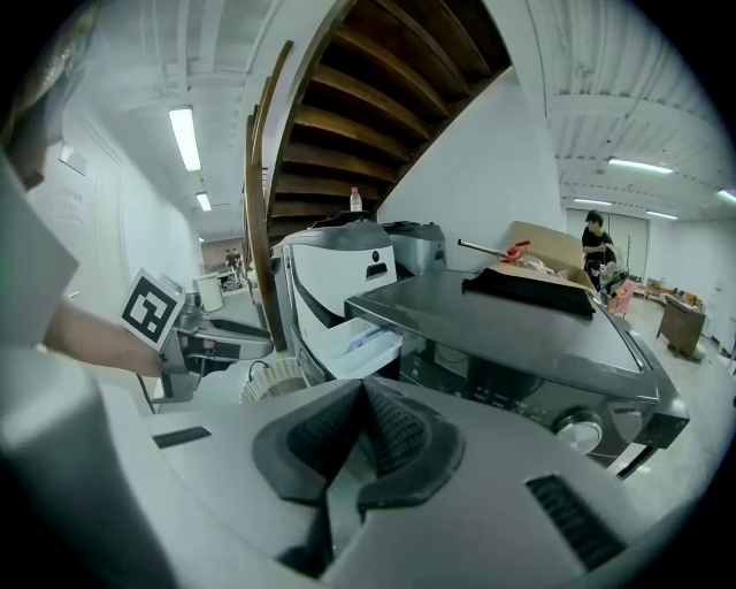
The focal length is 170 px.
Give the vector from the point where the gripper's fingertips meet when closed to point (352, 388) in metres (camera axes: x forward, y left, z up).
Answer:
(-0.012, 0.002, -0.003)

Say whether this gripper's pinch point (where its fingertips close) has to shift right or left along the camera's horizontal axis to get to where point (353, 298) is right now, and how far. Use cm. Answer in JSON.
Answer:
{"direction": "left", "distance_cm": 2.9}

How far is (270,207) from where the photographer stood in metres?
1.241

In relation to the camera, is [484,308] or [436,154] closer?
[484,308]

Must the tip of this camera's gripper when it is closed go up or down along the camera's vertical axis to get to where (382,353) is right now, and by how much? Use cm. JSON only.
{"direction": "down", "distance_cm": 5.3}

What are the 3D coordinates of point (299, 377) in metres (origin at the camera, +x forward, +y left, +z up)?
(0.914, 0.397, -0.494)

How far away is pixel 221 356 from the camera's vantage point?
0.163 metres

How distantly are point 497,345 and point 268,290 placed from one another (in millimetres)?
1638

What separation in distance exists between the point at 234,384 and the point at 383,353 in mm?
1597

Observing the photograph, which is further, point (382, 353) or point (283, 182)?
point (283, 182)

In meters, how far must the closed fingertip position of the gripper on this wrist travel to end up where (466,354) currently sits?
0.166

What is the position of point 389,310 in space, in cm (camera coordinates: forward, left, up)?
(34.8, -4.3, -3.5)

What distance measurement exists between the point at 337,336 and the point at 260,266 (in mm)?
1352

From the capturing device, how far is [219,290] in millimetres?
3375

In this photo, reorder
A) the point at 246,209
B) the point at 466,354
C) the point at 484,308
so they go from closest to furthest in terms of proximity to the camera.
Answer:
the point at 466,354 < the point at 484,308 < the point at 246,209

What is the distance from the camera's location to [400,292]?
1.505 feet

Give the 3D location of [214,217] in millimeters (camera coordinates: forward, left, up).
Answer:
(3834, 4451, 2176)

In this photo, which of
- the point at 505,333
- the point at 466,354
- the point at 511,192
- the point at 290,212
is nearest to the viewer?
the point at 466,354

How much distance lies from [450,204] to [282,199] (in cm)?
149.8

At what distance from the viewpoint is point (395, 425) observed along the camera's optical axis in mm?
76

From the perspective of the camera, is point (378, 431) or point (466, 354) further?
point (466, 354)

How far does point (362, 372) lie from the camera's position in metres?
0.262

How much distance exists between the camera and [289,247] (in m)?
0.774

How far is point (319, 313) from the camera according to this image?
74.4cm

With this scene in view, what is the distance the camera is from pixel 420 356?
0.260 metres

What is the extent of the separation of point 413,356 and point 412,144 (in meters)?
1.865

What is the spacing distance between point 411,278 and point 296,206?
1414mm
